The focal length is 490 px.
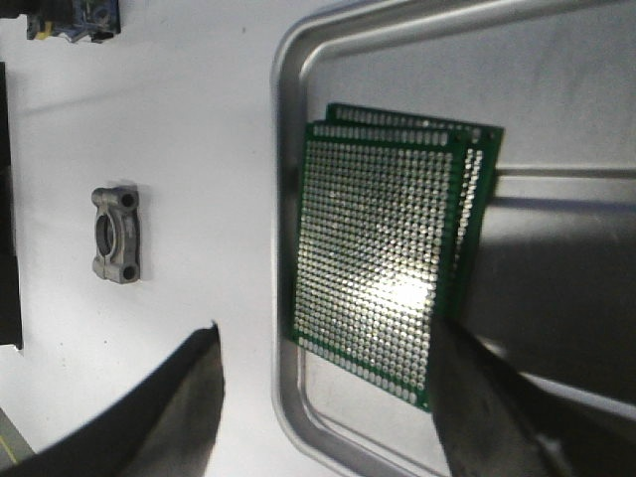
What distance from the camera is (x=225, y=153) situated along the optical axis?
0.212 m

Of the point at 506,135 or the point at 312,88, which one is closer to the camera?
the point at 506,135

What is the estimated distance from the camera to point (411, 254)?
143 millimetres

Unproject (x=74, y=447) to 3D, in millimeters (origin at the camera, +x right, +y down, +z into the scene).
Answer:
(-34, 31, 70)

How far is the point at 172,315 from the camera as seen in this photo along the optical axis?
257mm

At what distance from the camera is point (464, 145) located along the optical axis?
0.418 feet

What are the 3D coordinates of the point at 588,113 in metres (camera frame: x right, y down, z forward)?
(0.060, -0.025, 0.108)

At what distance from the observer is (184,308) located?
24.8 centimetres

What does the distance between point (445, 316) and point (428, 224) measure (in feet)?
0.085

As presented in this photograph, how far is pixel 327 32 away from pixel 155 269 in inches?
6.52

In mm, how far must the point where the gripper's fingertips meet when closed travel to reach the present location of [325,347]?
54

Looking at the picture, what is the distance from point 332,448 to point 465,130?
0.115 meters

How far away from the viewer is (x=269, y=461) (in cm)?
20.7

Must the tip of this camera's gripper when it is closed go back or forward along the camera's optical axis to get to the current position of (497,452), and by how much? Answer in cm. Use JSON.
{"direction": "back", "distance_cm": 3.9}

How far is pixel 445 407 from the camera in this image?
0.339 feet

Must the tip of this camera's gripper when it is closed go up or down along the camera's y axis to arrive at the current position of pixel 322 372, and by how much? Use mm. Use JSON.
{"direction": "down", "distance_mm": 20}

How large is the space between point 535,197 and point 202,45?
0.526ft

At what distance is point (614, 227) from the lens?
0.349 feet

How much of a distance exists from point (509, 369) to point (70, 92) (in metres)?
0.337

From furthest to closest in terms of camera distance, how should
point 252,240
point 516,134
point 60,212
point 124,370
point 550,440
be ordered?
1. point 60,212
2. point 124,370
3. point 252,240
4. point 516,134
5. point 550,440

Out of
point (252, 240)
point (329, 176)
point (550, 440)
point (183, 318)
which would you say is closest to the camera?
point (550, 440)

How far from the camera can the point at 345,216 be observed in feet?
0.528

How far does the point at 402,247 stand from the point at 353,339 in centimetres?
3.7

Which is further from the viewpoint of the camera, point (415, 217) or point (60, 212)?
point (60, 212)

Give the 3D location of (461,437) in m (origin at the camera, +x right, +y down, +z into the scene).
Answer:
(0.028, 0.040, 0.095)

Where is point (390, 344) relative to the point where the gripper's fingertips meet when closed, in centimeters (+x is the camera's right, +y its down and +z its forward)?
(2.0, 0.4, 3.6)

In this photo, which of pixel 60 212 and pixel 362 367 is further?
pixel 60 212
